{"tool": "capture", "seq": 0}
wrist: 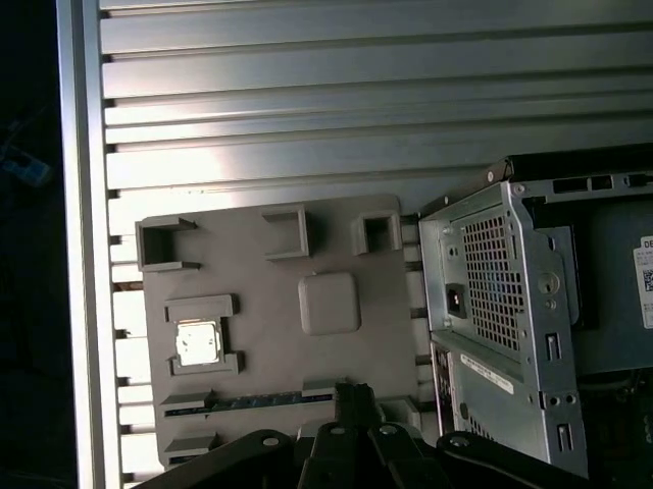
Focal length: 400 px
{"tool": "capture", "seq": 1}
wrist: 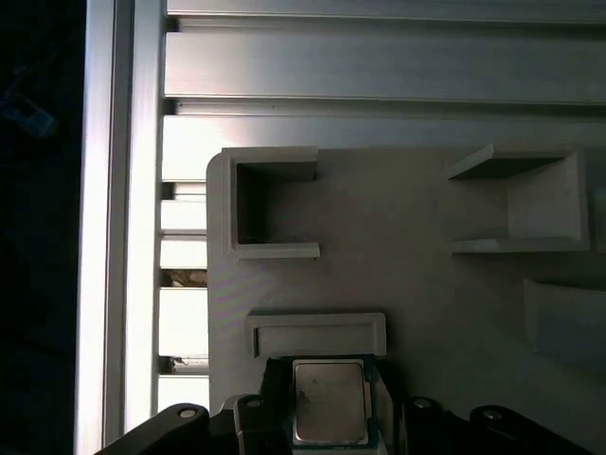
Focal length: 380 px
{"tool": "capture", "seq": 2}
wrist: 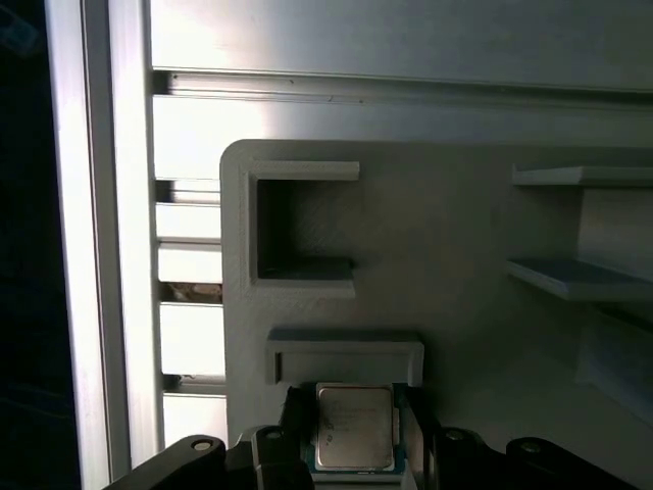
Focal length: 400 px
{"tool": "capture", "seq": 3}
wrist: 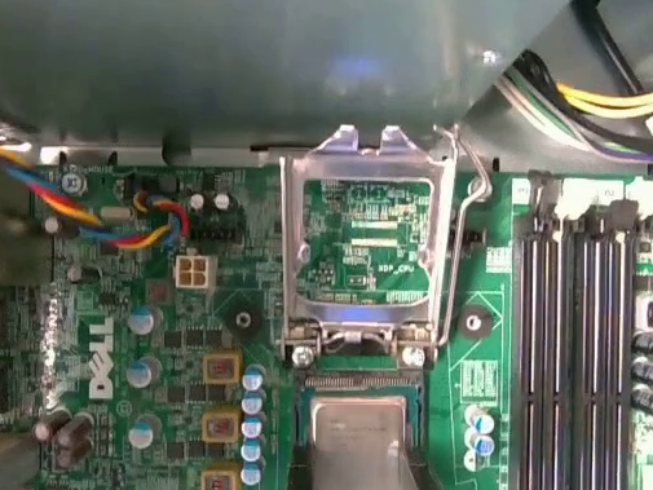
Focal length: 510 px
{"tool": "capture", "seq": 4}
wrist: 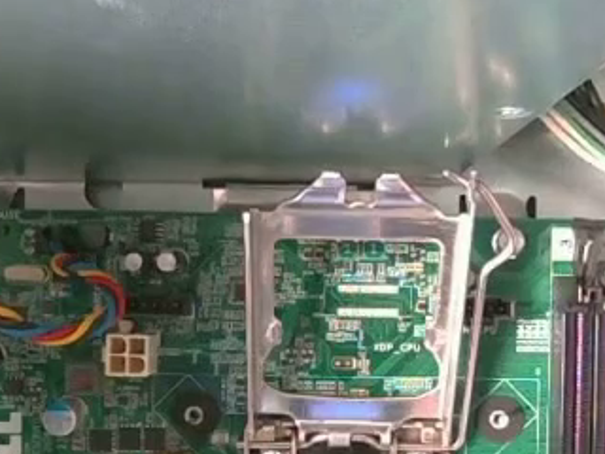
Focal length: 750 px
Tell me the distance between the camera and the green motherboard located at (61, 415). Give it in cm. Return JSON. {"estimate_cm": 17.1}
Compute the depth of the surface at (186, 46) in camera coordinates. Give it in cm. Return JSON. {"estimate_cm": 9.1}
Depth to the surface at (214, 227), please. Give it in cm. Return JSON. {"estimate_cm": 18.4}
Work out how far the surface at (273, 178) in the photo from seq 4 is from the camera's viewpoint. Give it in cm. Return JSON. {"estimate_cm": 18.5}
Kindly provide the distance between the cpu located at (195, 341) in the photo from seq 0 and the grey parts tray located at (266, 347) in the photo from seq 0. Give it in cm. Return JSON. {"estimate_cm": 5.6}
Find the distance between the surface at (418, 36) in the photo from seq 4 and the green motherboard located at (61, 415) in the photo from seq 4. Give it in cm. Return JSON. {"estimate_cm": 12.7}
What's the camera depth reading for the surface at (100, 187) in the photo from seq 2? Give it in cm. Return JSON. {"estimate_cm": 15.5}
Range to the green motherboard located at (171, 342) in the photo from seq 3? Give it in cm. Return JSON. {"estimate_cm": 16.4}
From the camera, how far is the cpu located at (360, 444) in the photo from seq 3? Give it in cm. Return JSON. {"estimate_cm": 15.9}
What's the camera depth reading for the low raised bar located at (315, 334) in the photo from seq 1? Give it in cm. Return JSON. {"estimate_cm": 15.7}
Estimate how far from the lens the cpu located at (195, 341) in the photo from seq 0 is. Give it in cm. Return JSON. {"estimate_cm": 32.1}
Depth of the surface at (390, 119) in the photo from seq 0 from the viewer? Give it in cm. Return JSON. {"estimate_cm": 35.0}
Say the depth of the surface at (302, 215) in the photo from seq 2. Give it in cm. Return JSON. {"estimate_cm": 15.1}
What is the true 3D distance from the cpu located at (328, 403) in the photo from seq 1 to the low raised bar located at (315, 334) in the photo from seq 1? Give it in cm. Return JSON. {"estimate_cm": 2.8}
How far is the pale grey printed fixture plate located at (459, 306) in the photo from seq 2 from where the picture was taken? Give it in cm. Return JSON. {"estimate_cm": 15.8}
